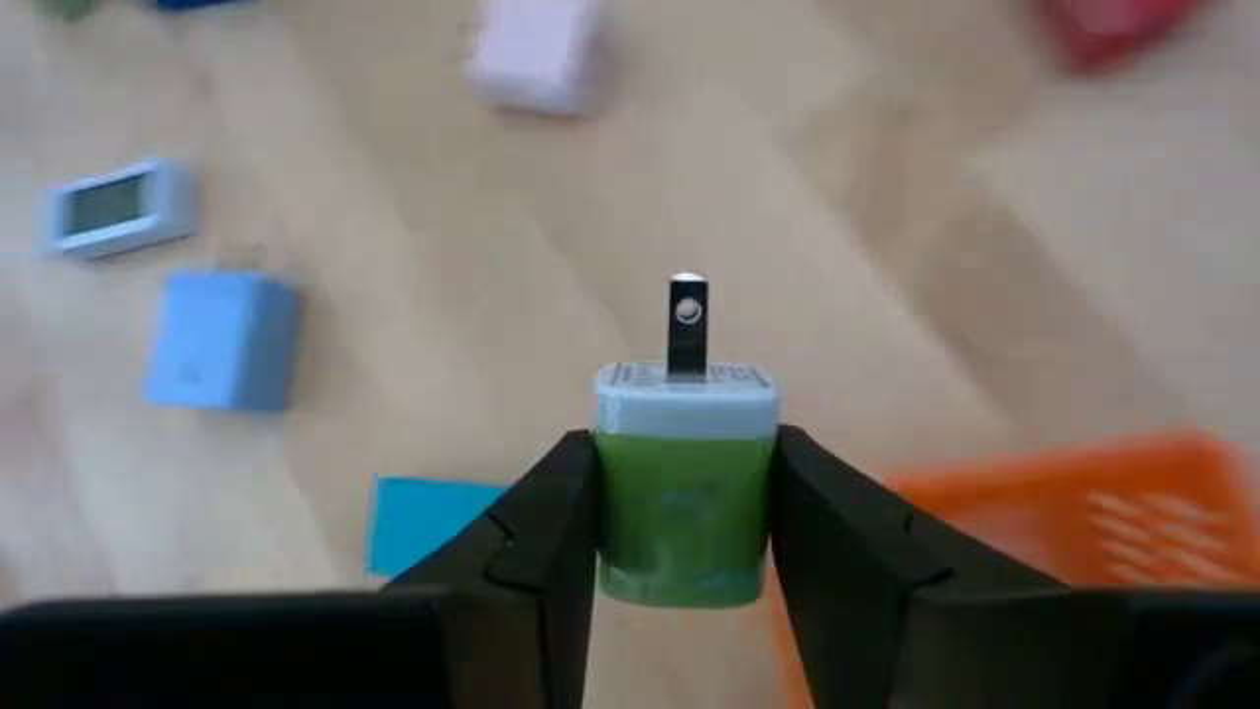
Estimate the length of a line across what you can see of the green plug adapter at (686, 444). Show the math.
Real size ≈ 4.9 cm
Edges: (686, 274), (686, 605)
Apparent size = 605 - 274 = 331 px
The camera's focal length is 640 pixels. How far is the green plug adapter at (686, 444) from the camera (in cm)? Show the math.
Distance from the camera = focal length * real size / apparent size = 640 * 4.9 / 331 = 9.5 cm
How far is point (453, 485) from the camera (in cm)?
23.0
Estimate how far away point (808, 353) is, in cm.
22.8
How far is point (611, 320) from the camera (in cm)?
24.5
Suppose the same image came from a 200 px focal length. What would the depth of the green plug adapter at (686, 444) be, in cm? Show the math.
Distance from the camera = focal length * real size / apparent size = 200 * 4.9 / 331 = 3.0 cm
